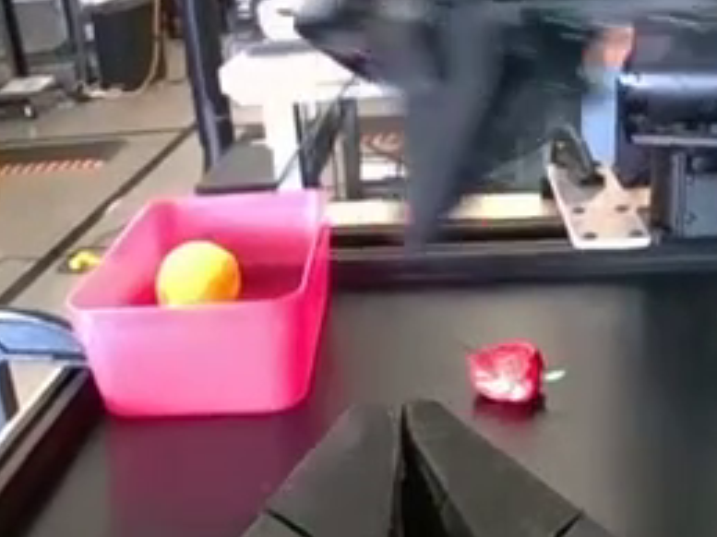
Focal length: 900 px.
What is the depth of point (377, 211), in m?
0.736
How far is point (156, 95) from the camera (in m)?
5.376
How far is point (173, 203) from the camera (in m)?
0.622
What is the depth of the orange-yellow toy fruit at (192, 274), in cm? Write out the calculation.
Physical span ≈ 5.0 cm
Edge pixels: (159, 274), (239, 274)
Apparent span = 239 - 159 = 80 px
Depth = focal length × physical span / apparent span = 900 × 5.0 / 80 = 56.2 cm
